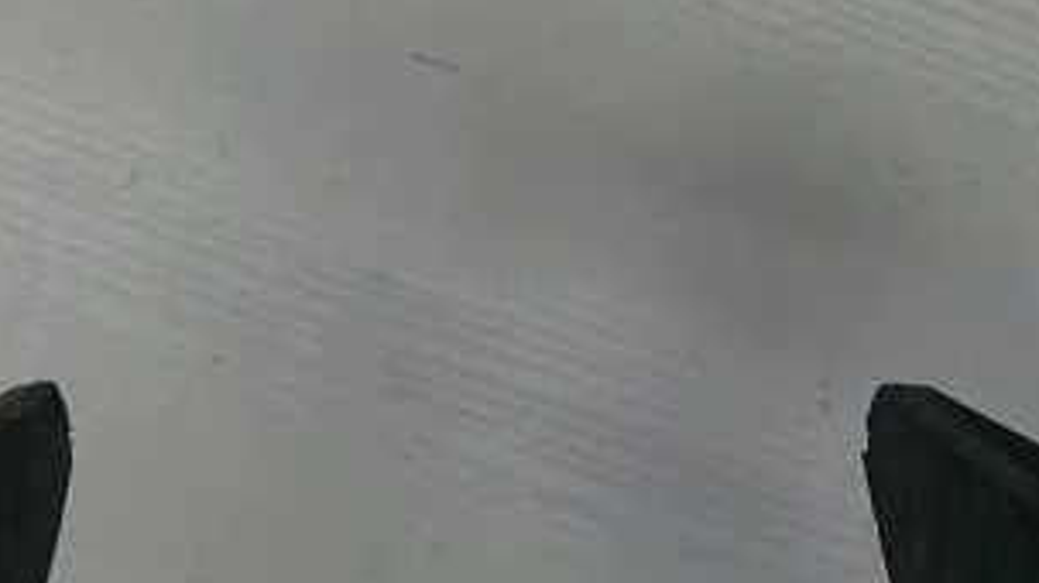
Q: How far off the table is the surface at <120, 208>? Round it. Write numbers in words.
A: zero centimetres
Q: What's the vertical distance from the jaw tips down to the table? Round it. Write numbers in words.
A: eleven centimetres
